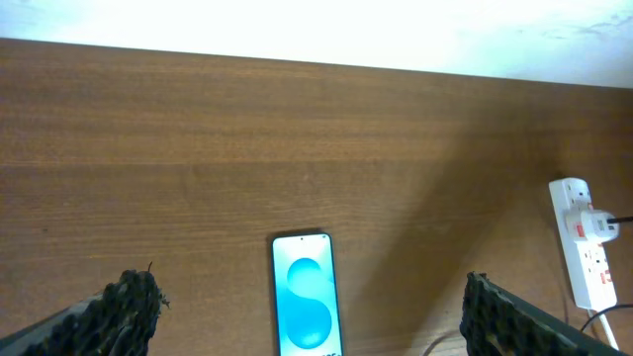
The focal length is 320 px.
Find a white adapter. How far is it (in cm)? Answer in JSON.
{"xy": [586, 231], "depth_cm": 47.8}
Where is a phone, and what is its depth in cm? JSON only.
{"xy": [307, 301], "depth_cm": 38.1}
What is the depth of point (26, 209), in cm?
33.0
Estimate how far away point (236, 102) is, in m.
0.422
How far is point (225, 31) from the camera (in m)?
0.386
